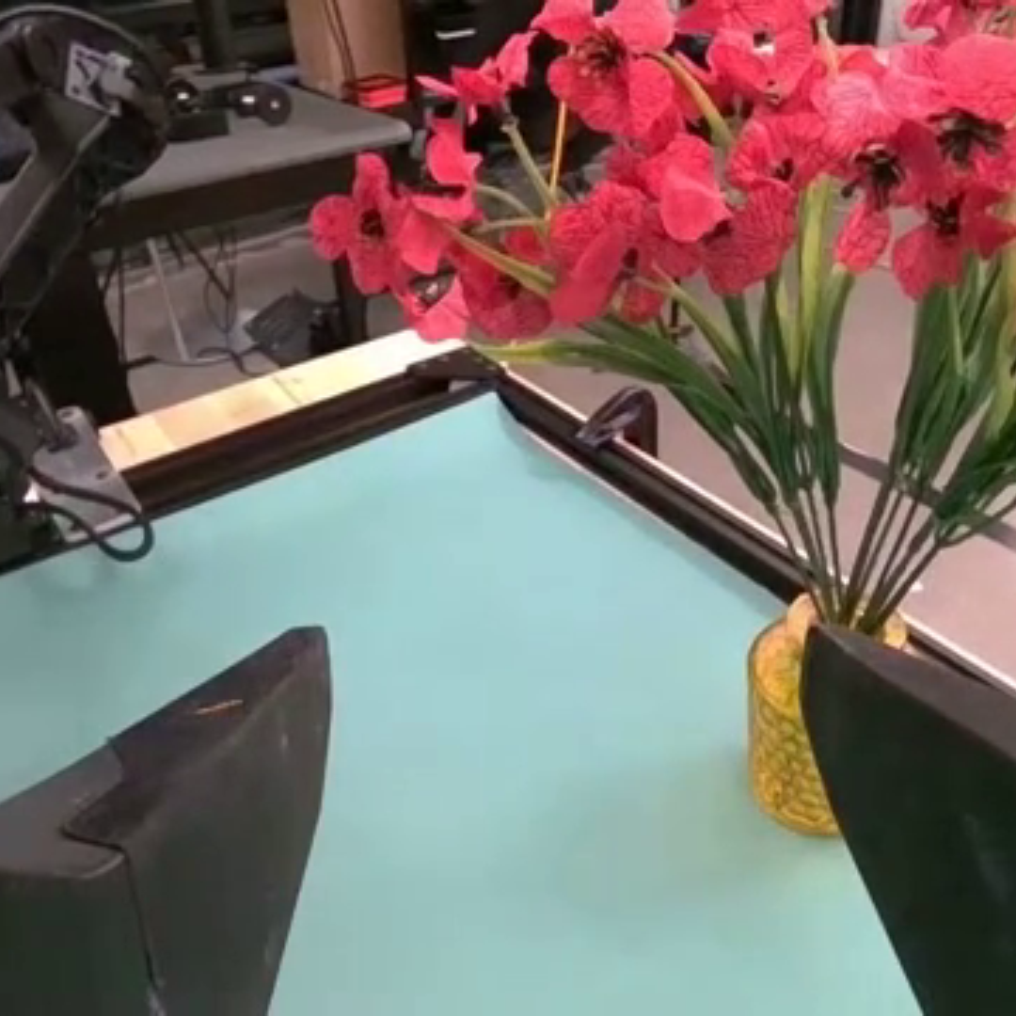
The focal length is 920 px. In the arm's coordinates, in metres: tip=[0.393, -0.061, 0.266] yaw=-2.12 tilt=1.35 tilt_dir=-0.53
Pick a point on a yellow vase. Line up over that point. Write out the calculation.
Yellow vase: at (780, 757)
Spot straight below the gripper: below the picture
Gap right in the picture ≈ 0.089 m
Gap up in the picture ≈ 0.184 m
Picture right, in the arm's axes = (cos(yaw), sin(yaw)) = (cos(-2.12), sin(-2.12)) = (-0.522, -0.853)
Picture up, in the arm's axes = (-sin(yaw), cos(yaw)) = (0.853, -0.522)
Move = gap right * picture right + gap up * picture up = 0.089 * (-0.522, -0.853) + 0.184 * (0.853, -0.522) = (0.110, -0.172) m
Target = tip + move = (0.393, -0.061) + (0.110, -0.172) = (0.503, -0.233) m
Distance to move = sqrt(0.110^2 + (-0.172)^2) = 0.204 m
Already lined up (within 0.02 m)? 0.204 >= 0.02, so no
